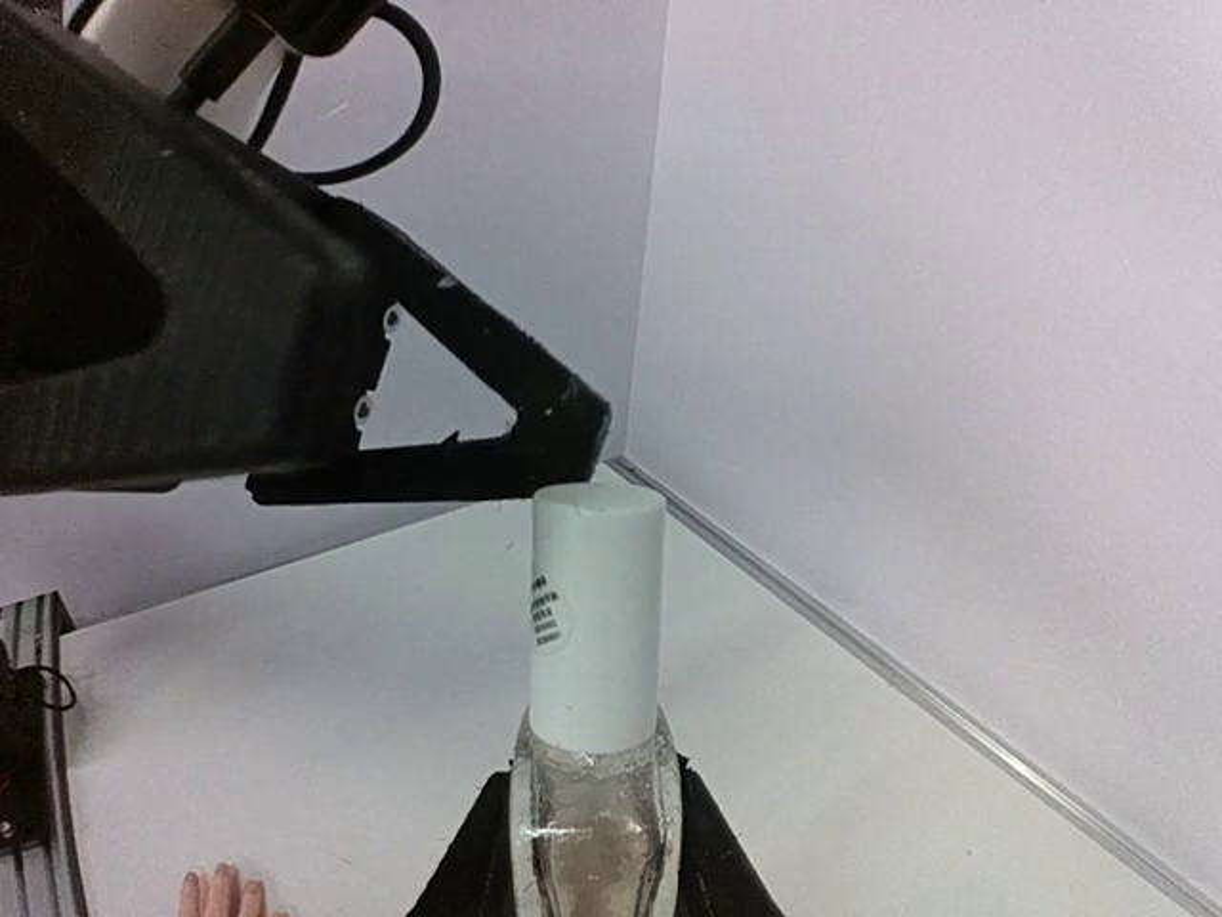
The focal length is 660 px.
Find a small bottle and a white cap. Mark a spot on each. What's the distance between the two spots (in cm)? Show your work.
Small bottle: at (596, 791), depth ≈ 7.0 cm
White cap: at (596, 587), depth ≈ 7.1 cm
Difference in the image plane ≈ 2.4 cm
Depth difference = 7.1 - 7.0 = 0.1 cm
Straight-line distance = √(difference in the image plane² + depth difference²) = √(2.4² + 0.1²) = 2.4 cm
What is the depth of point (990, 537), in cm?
51.1
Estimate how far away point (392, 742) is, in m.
0.49
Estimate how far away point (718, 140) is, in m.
0.66
